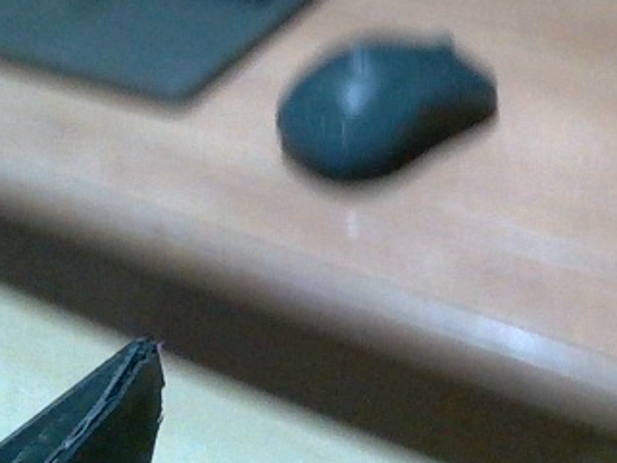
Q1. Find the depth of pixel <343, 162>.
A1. The camera is 28.7 cm from pixel <343, 162>.

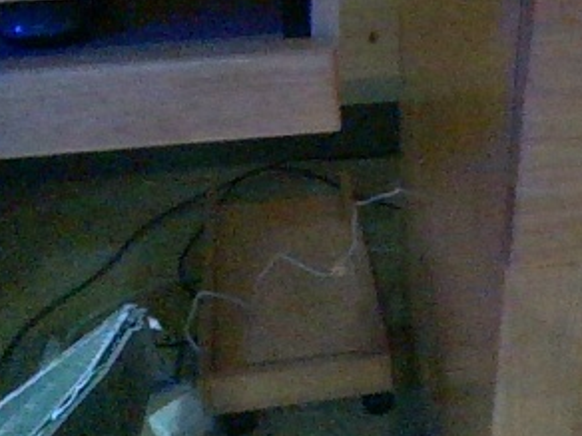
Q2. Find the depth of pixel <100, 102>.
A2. The camera is 40.4 cm from pixel <100, 102>.

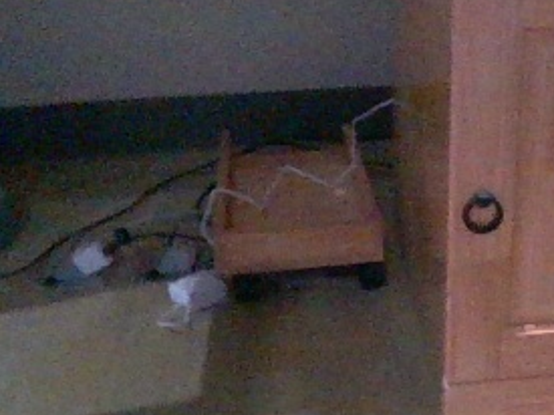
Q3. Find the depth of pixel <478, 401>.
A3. The camera is 90.6 cm from pixel <478, 401>.

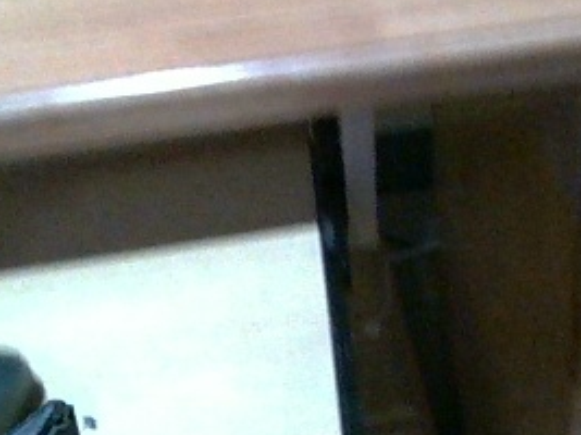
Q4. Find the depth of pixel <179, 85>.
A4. The camera is 35.3 cm from pixel <179, 85>.

